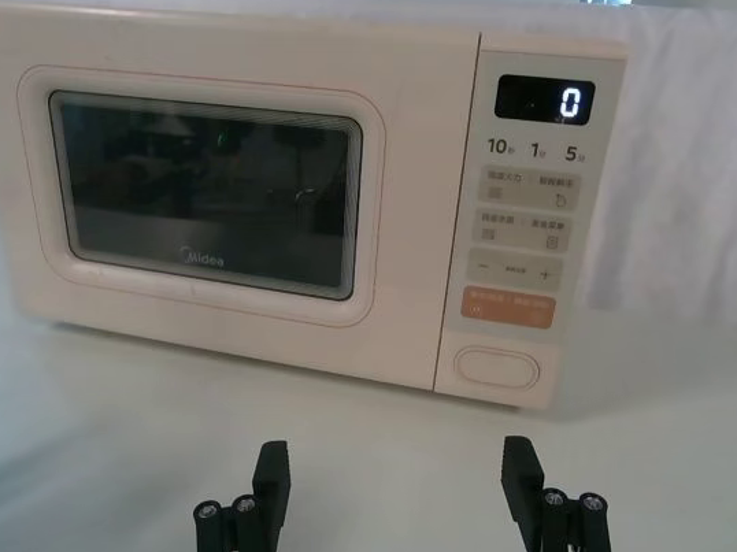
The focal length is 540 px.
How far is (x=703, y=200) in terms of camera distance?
585 millimetres

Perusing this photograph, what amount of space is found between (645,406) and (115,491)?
1.239ft

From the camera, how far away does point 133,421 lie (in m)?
0.355

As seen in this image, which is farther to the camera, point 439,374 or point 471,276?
point 439,374

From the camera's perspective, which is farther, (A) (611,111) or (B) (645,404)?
(B) (645,404)

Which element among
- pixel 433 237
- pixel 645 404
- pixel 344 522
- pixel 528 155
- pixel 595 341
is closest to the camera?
pixel 344 522

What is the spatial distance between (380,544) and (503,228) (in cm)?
19.6

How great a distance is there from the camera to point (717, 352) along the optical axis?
50.7cm

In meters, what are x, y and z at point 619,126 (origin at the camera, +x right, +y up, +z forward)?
(0.271, 0.161, 0.578)

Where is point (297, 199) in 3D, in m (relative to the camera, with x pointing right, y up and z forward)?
(-0.048, 0.052, 0.366)

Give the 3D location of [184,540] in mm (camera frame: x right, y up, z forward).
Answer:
(-95, -136, 276)

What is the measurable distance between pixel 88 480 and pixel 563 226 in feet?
1.037

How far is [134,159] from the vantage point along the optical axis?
0.377m

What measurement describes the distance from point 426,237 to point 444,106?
82 millimetres

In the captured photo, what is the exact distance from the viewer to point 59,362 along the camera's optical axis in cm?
40.9

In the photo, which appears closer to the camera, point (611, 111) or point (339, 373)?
point (611, 111)

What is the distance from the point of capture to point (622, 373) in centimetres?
45.9

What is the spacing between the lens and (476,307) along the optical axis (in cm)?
35.9

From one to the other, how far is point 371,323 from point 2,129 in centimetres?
29.8

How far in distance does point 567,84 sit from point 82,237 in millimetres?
357

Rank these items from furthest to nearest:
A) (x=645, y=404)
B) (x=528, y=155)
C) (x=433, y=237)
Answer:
(x=645, y=404)
(x=433, y=237)
(x=528, y=155)

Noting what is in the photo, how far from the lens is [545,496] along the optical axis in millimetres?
148

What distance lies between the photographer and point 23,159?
1.273 ft
